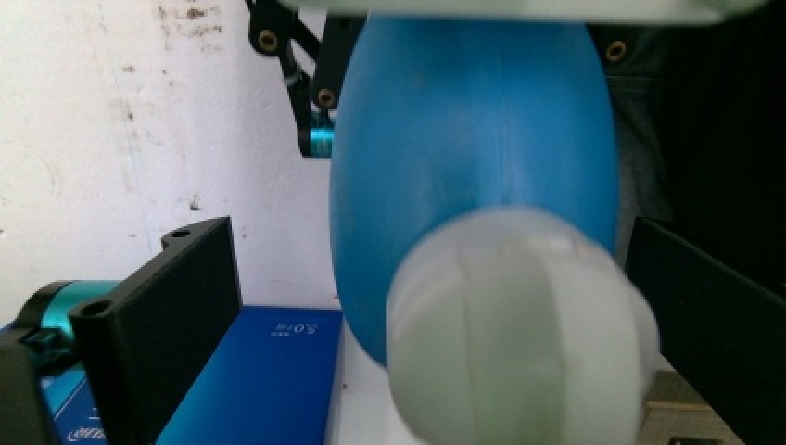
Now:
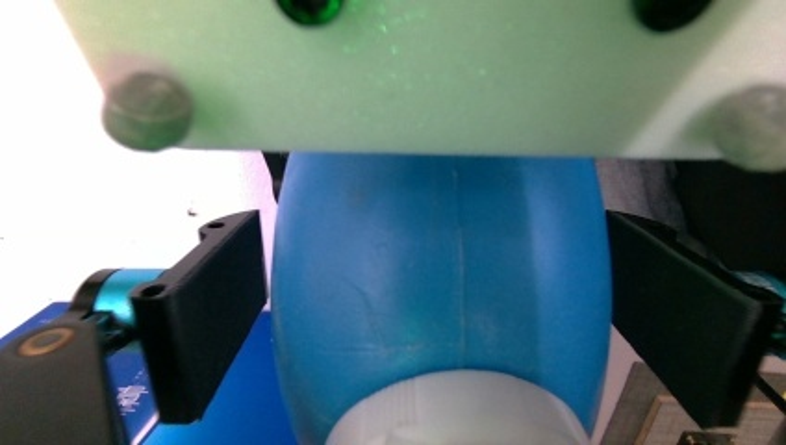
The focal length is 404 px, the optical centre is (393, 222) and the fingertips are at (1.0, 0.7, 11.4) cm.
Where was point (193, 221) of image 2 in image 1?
[194, 215]
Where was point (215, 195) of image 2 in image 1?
[217, 189]
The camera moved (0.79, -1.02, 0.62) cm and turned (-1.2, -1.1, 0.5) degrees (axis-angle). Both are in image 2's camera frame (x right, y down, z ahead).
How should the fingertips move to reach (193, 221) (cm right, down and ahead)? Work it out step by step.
Match in image 1: (194, 215)
Lens distortion: small
Corrected for the turn = (194, 215) rotated by (1.2, 1.1, -0.5) degrees = (203, 208)
Parallax in y = 208 - 221 = -13 px
Pixels from centre = 208 - 222 = -14 px
Depth = (focal length · move down - pixels from centre · move ahead) / parallax = (404 · (-1.02) - (-14) · 0.62) / (-13) = (-412.08 - (-8.68)) / (-13) = -403.4 / (-13) = 31.0 cm
Right of the camera = (x - centre x) · depth / focal length = (193 - 393) · 31.0 / 404 = -15.3 cm
Down from the camera = (y - centre y) · depth / focal length = (221 - 222) · 31.0 / 404 = -0.1 cm
From the fingertips = (right, down, depth) - fingertips = (-15.3, -0.1, 31.0) - (1.0, 0.7, 11.4) = (-16.3, -0.8, 19.6) cm
Between the fingers? no
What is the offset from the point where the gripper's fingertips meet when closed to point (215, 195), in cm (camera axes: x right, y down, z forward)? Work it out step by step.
Match in image 1: (217, 189)
Lens distortion: small
Corrected for the turn = (217, 189) rotated by (1.2, 1.1, -0.5) degrees = (226, 182)
Parallax in y = 182 - 195 = -13 px
Pixels from centre = 182 - 222 = -40 px
Depth = (focal length · move down - pixels from centre · move ahead) / parallax = (404 · (-1.02) - (-40) · 0.62) / (-13) = (-412.08 - (-24.8)) / (-13) = -387.28 / (-13) = 29.8 cm
Right of the camera = (x - centre x) · depth / focal length = (215 - 393) · 29.8 / 404 = -13.1 cm
Down from the camera = (y - centre y) · depth / focal length = (195 - 222) · 29.8 / 404 = -2.0 cm
From the fingertips = (right, down, depth) - fingertips = (-13.1, -2.0, 29.8) - (1.0, 0.7, 11.4) = (-14.1, -2.7, 18.4) cm
Between the fingers? no
